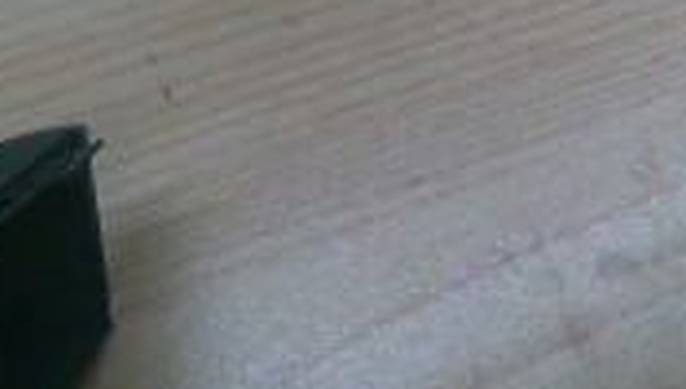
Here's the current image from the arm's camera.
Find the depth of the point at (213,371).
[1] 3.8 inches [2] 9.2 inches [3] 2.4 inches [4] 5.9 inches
[1] 3.8 inches
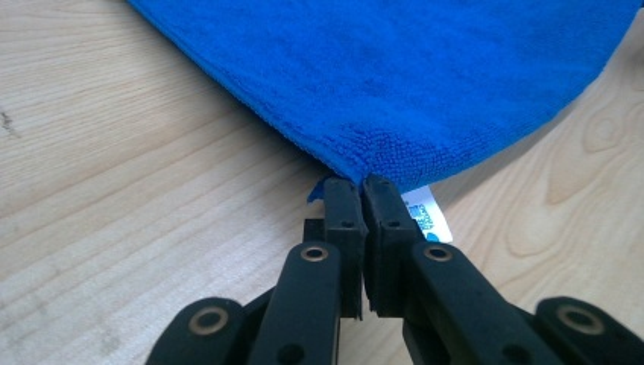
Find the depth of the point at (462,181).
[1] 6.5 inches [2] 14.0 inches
[1] 6.5 inches
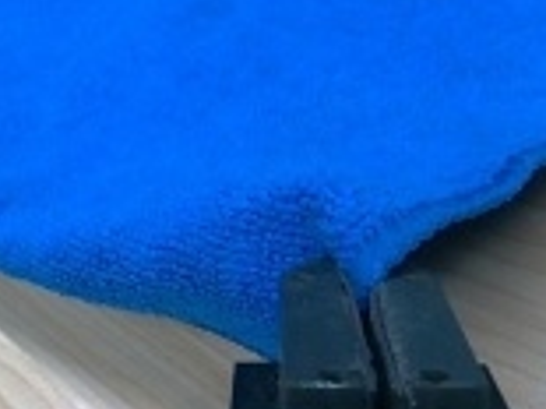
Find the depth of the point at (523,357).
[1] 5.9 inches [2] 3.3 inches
[1] 5.9 inches
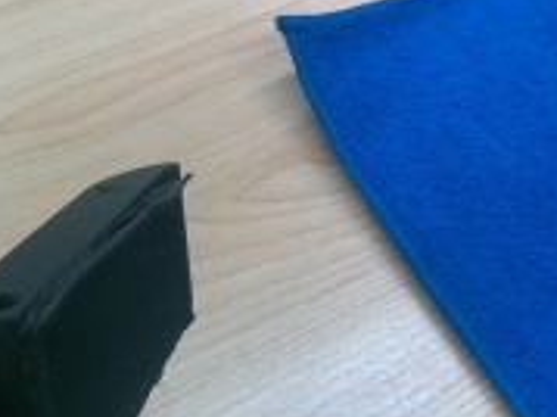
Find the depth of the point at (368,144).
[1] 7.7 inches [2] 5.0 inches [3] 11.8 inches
[1] 7.7 inches
